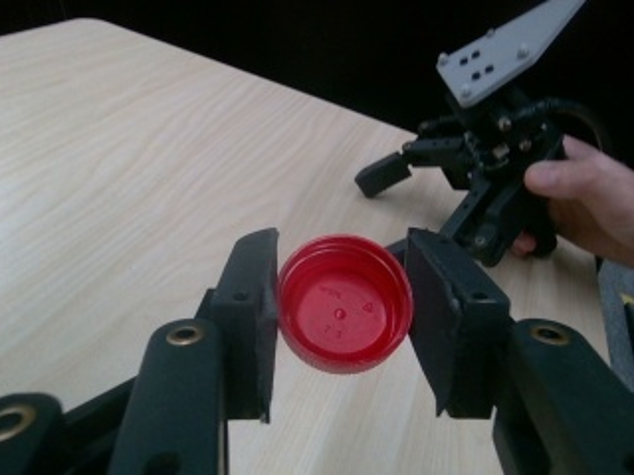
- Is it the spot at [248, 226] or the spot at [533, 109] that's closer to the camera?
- the spot at [533, 109]
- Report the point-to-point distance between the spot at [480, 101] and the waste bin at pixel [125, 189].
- The camera can't see the waste bin from here.
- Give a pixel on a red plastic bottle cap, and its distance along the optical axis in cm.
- [341, 303], 9.5 cm
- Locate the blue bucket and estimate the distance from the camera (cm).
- No blue bucket in view, so I can't say.
